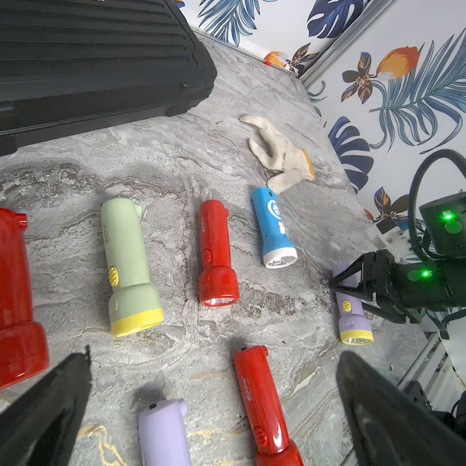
gripper cam: up or down to line up with the lilac flashlight at pixel column 164, row 442? Answer in a sentence.
The gripper, to aim squarely at the lilac flashlight at pixel column 164, row 442, must move in the image down.
L/R offset to the blue flashlight at pixel column 280, row 253 from the tips? Answer in a sentence.
The TCP must translate sideways to align with the blue flashlight at pixel column 280, row 253, by 9.0 cm to the right.
Does the lilac flashlight at pixel column 164, row 442 appear on the left or right relative to the tool tip? Answer in a sentence.
Compared with the jaws, the lilac flashlight at pixel column 164, row 442 is off to the left.
How far forward along the gripper's axis does the lilac flashlight at pixel column 164, row 442 sit relative to the gripper's fingertips? Answer in a sentence.
The remaining forward travel before the fingers are even with the lilac flashlight at pixel column 164, row 442 is 4.8 cm.
